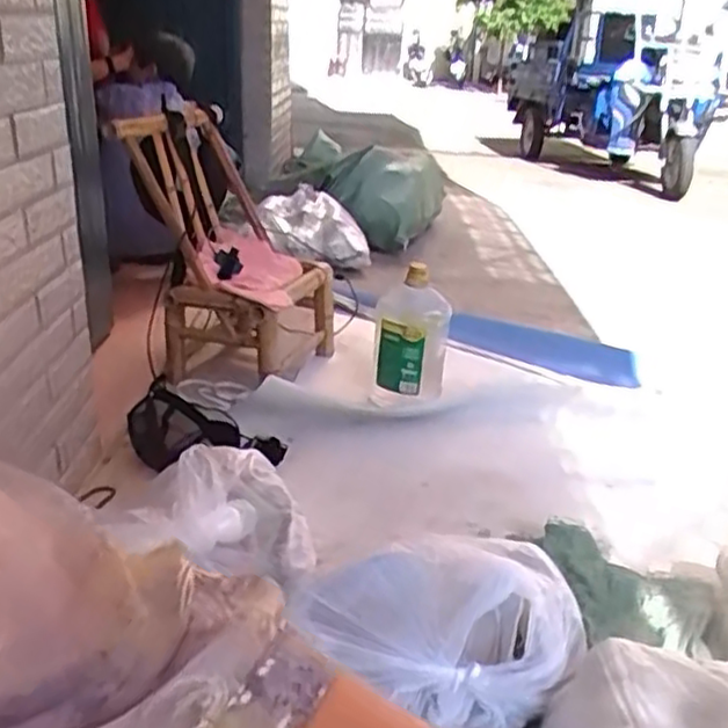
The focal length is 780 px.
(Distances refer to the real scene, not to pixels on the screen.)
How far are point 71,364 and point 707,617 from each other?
3.532 ft

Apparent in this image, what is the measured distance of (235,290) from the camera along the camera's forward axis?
1729 mm

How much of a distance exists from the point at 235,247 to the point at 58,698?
173.6 cm

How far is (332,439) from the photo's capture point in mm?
1683

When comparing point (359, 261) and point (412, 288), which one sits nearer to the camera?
point (412, 288)

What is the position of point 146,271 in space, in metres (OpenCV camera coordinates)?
(-0.660, -0.280, 2.353)

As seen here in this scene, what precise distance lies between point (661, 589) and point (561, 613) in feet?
1.40

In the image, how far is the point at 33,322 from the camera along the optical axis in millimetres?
1174

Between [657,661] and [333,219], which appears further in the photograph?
[333,219]

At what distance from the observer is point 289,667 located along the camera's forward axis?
0.26 meters

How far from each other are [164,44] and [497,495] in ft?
6.63

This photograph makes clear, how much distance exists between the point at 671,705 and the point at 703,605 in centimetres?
40.7

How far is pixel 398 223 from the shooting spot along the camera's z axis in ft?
9.37

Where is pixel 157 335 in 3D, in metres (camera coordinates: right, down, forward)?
(-0.480, -0.066, 1.799)

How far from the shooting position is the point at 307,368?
2067mm

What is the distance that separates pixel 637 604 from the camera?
1.18m

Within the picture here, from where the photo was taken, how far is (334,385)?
2025mm

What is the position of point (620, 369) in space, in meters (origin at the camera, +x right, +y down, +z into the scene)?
(0.688, 0.014, 2.077)

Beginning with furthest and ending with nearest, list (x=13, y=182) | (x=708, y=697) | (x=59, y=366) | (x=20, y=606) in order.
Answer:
(x=59, y=366) > (x=13, y=182) > (x=708, y=697) > (x=20, y=606)

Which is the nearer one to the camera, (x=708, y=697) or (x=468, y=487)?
(x=708, y=697)

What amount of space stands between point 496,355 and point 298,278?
0.62m

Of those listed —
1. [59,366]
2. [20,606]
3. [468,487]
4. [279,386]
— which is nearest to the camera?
[20,606]

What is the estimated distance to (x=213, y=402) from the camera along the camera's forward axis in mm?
1755
